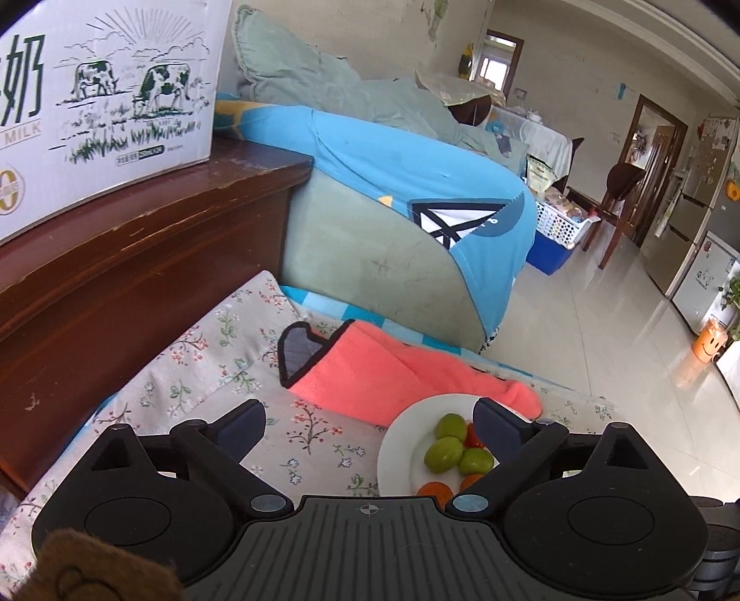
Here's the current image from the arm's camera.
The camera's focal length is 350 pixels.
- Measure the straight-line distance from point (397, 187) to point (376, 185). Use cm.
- 2.7 cm
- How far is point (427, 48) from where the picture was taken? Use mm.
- 1537 mm
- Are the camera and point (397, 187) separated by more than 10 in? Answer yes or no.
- Yes
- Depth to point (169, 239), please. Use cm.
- 25.1 cm
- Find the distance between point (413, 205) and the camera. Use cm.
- 39.2 cm
